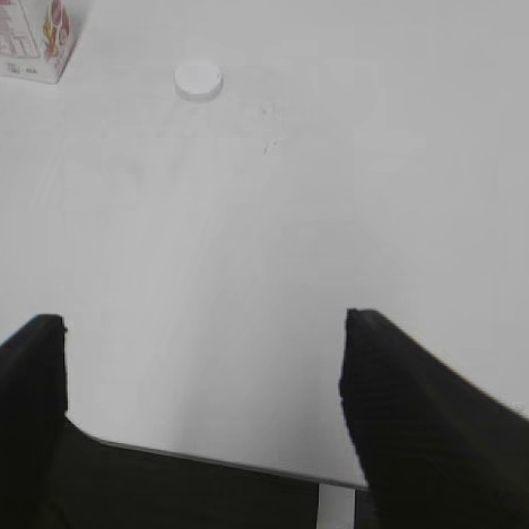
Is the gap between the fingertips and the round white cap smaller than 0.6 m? yes
